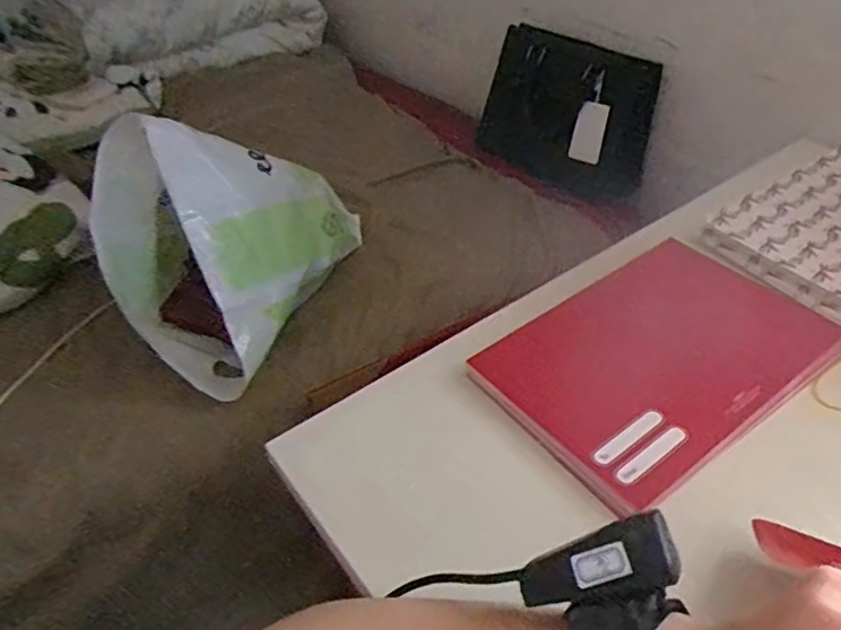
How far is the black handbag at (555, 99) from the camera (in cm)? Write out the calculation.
Endpoints: (488, 93), (649, 141)
Real size ≈ 26.5 cm
Apparent size = √((649 − 488)² + (141 − 93)²) = 168 px
Focal length ≈ 650 px
Distance from the camera = focal length × real size ÷ apparent size = 650 × 26.5 ÷ 168 = 102.5 cm
